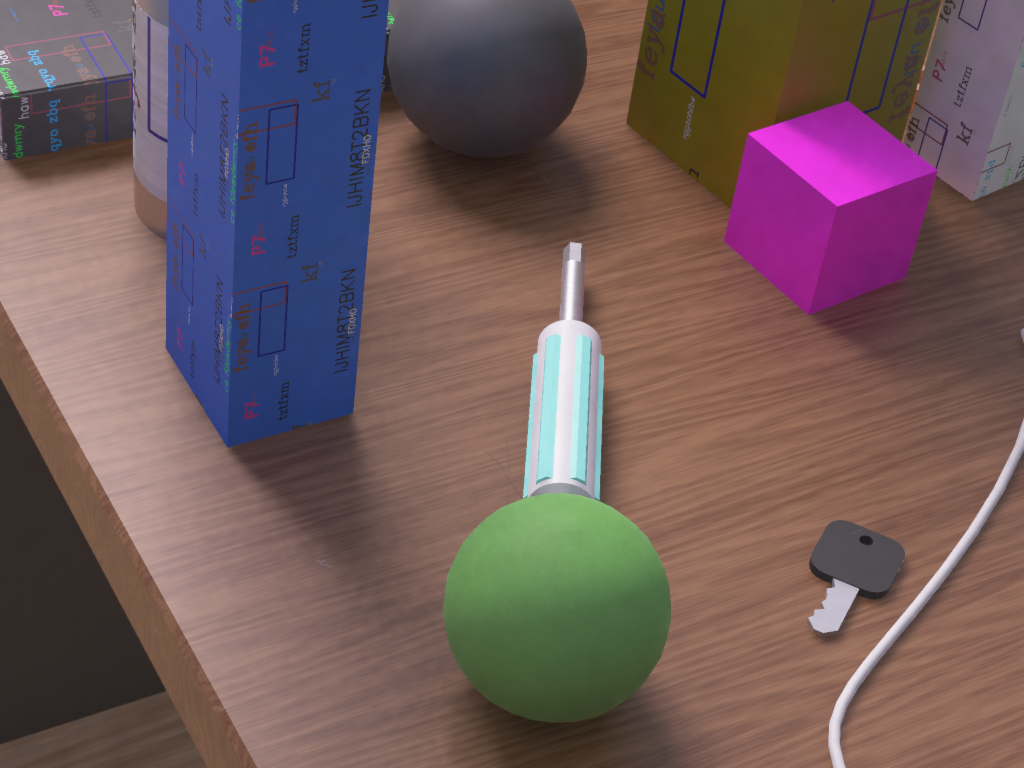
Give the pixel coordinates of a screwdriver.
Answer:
(566,396)

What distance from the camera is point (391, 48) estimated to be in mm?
692

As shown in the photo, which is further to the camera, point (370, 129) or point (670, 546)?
point (670, 546)

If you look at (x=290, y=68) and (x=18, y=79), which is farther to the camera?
(x=18, y=79)

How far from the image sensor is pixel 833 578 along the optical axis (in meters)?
0.58

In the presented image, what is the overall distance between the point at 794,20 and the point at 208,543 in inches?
9.69

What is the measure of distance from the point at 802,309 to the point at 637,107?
10.6 cm

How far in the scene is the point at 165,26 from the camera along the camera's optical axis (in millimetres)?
613

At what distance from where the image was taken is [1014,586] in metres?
0.59

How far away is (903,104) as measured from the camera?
2.356ft

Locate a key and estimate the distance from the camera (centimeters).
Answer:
(851, 571), 58.3 centimeters

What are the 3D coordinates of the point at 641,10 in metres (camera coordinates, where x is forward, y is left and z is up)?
(0.803, -0.049, 0.142)

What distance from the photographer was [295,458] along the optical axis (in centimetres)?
59.6

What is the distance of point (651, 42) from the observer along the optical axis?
2.347ft

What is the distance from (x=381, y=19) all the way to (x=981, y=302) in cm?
25.6

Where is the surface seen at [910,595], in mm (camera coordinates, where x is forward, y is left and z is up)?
(583, -110, -58)

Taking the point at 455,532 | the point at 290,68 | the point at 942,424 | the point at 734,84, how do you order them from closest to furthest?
the point at 290,68
the point at 455,532
the point at 942,424
the point at 734,84

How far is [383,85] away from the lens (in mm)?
739

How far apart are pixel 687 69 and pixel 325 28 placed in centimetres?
21.5
